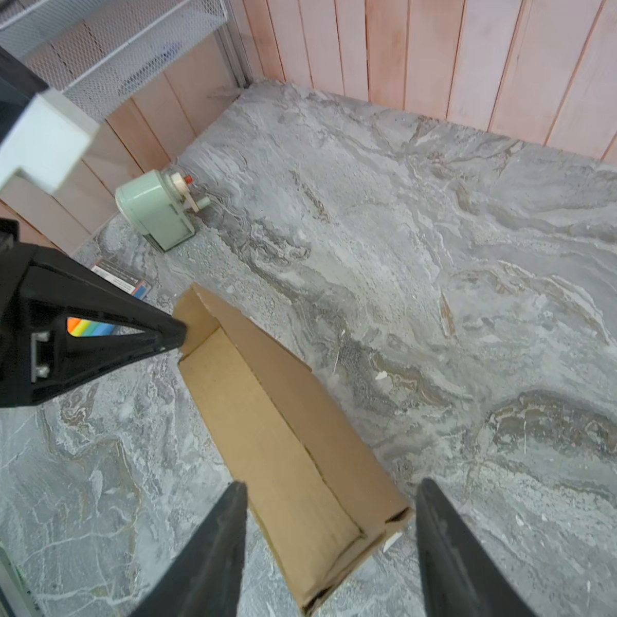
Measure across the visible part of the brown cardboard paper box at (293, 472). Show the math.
True size ≈ 15.8 cm
Opposite edges: (174, 310), (360, 563)
Size in pixels = √((360 − 174)² + (563 − 310)²) = 314 px
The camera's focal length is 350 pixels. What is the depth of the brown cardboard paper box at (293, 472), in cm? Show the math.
Depth = focal length × true size ÷ size in pixels = 350 × 15.8 ÷ 314 = 17.6 cm
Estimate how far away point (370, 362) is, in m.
0.365
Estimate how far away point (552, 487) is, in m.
0.287
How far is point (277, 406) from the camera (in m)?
0.186
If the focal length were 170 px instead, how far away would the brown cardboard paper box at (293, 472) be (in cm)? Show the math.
Depth = focal length × true size ÷ size in pixels = 170 × 15.8 ÷ 314 = 8.6 cm
